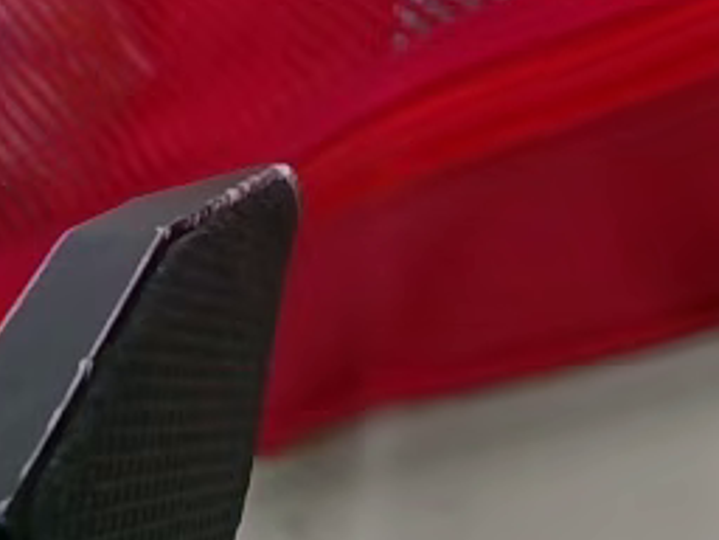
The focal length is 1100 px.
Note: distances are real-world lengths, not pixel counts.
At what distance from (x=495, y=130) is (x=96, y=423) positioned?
3.27 inches

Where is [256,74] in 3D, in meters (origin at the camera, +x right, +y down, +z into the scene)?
(-0.017, -0.034, 0.193)

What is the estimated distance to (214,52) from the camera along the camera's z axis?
21.0 centimetres

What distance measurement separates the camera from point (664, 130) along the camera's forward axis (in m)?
0.13

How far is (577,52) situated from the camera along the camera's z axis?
0.13 m

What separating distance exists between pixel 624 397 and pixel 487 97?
1.72 inches

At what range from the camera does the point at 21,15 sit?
0.790ft

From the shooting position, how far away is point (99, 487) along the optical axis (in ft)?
0.22

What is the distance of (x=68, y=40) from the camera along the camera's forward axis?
9.20 inches

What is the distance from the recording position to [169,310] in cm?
7.6

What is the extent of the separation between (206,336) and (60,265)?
0.01m

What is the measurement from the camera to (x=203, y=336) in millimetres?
81

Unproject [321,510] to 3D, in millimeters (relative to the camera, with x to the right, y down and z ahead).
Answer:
(-5, 36, 175)

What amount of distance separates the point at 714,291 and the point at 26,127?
0.15m

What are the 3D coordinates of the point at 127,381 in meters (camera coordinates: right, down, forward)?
(-0.014, 0.006, 0.071)

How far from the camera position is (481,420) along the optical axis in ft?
0.52

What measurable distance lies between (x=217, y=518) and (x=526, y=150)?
71mm
